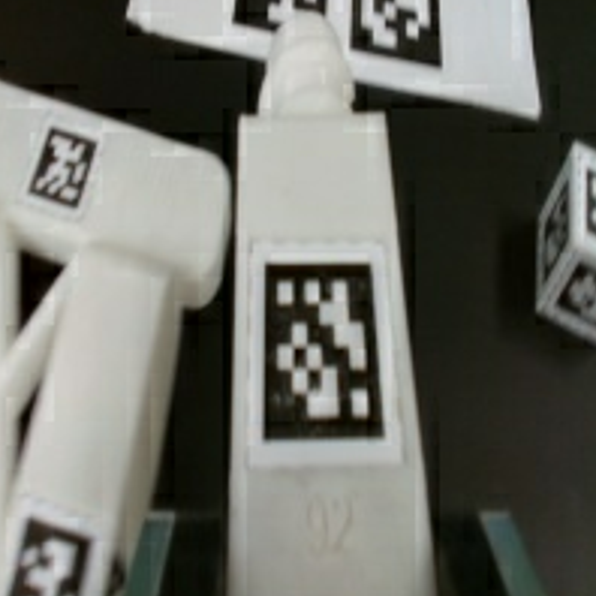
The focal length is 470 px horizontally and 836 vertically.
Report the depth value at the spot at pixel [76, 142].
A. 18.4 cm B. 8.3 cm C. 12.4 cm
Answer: A
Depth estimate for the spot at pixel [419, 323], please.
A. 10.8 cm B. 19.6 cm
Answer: B
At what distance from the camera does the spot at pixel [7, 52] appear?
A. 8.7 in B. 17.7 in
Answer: A
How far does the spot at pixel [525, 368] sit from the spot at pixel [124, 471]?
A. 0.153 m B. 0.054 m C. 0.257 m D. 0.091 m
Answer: A
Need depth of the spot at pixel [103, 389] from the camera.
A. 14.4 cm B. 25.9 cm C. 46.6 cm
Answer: A
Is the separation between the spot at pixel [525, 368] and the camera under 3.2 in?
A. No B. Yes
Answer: A
